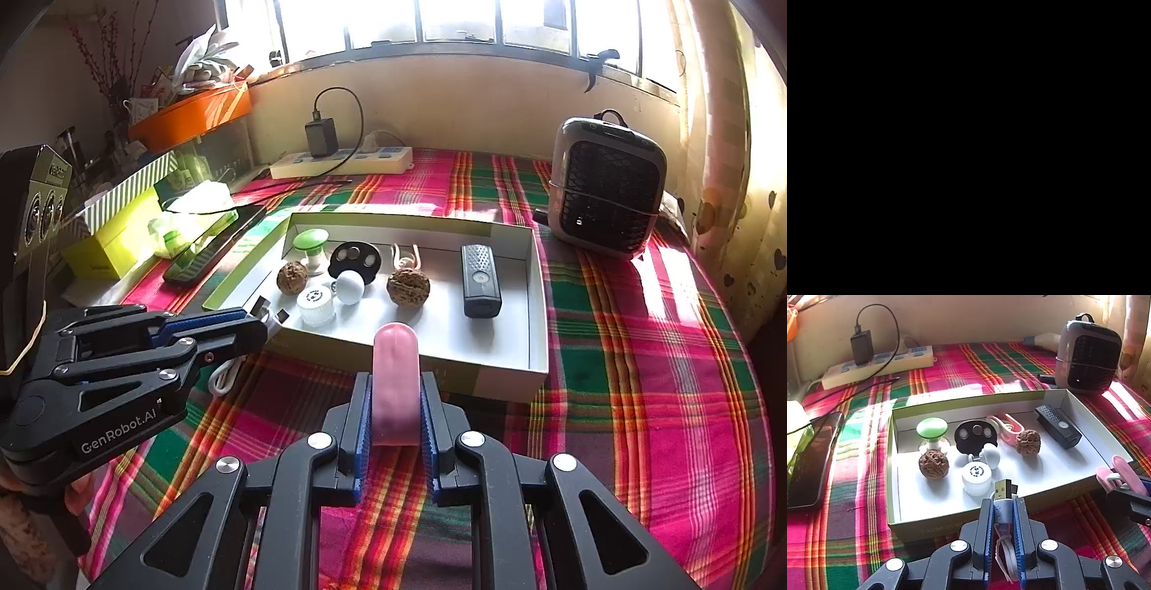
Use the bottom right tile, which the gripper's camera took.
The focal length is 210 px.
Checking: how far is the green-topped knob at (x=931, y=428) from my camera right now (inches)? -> 8.4
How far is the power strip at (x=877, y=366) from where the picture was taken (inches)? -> 14.8
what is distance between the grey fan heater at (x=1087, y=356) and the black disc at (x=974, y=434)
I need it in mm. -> 232
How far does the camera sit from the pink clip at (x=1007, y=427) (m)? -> 0.235
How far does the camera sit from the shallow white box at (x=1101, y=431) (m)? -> 0.217
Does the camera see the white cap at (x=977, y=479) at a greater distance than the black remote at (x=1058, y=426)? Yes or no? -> No
